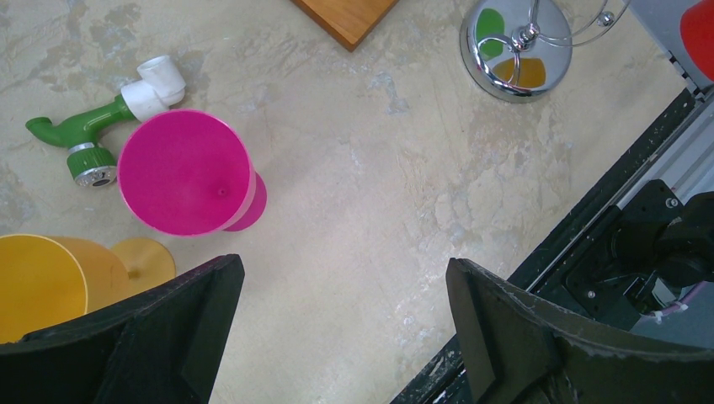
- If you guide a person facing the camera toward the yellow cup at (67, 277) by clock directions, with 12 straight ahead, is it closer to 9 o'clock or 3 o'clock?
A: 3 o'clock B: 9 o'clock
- A
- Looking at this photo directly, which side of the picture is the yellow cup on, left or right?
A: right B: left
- B
